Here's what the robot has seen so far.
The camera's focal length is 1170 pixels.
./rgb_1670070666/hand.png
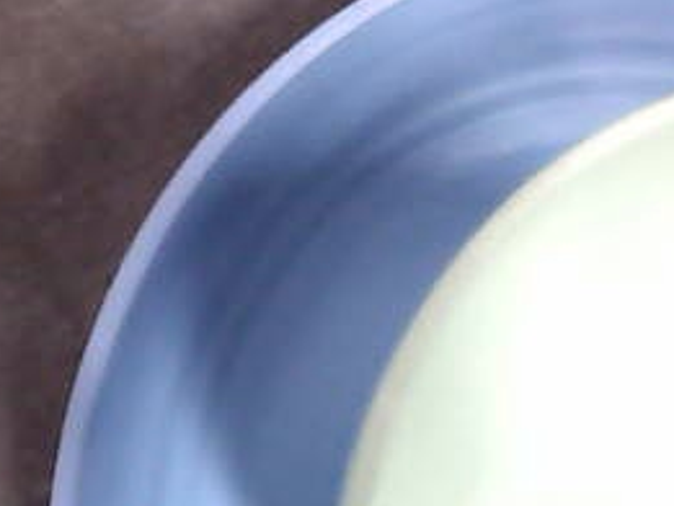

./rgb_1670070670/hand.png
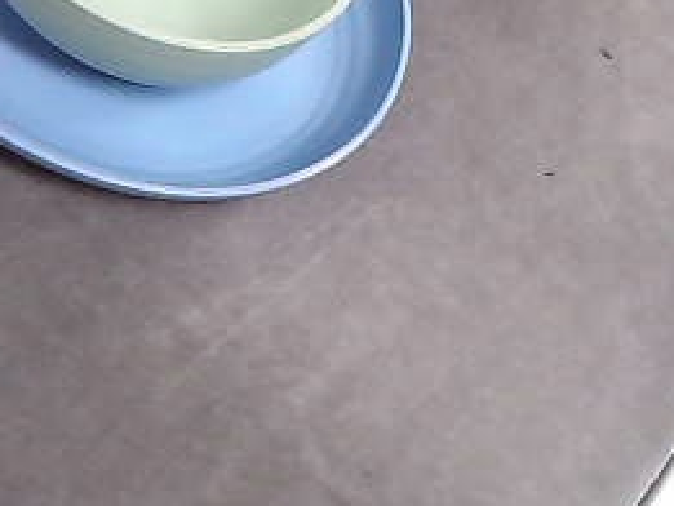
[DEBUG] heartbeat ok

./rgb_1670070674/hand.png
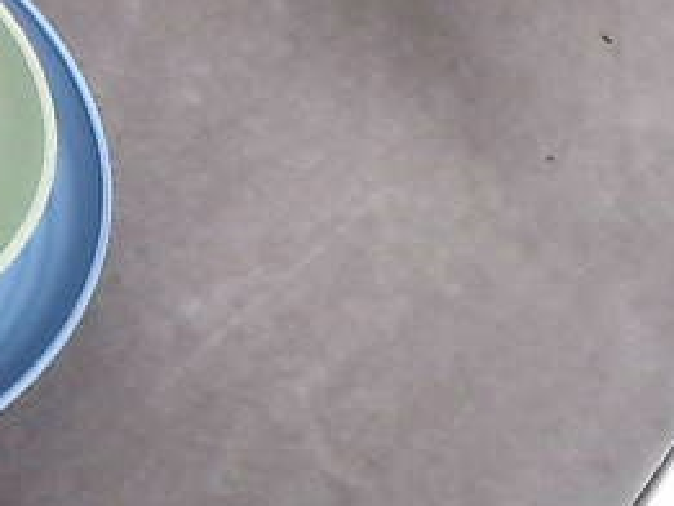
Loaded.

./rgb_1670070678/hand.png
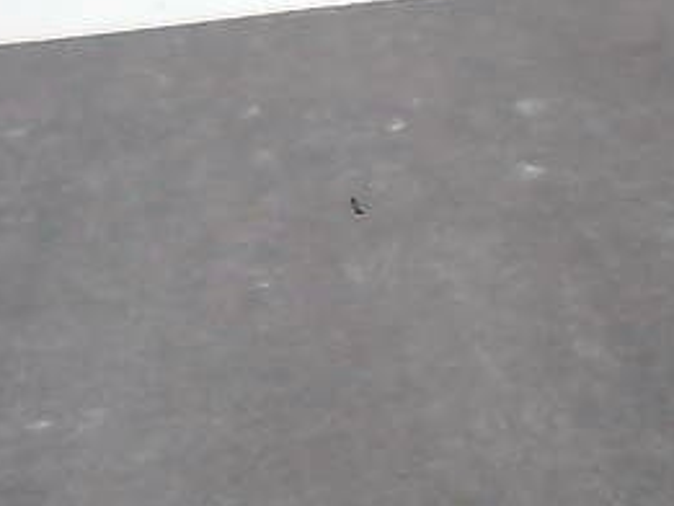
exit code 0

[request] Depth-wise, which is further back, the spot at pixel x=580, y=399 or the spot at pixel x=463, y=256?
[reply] spot at pixel x=463, y=256
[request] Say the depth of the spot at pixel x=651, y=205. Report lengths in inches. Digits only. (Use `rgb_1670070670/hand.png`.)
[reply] 19.4
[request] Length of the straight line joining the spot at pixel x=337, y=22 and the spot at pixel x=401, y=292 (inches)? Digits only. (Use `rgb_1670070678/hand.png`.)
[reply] 12.3
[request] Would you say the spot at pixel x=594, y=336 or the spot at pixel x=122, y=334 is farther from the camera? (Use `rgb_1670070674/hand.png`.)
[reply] spot at pixel x=594, y=336
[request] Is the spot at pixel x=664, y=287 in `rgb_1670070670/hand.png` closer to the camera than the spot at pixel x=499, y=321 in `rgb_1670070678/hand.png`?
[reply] No.
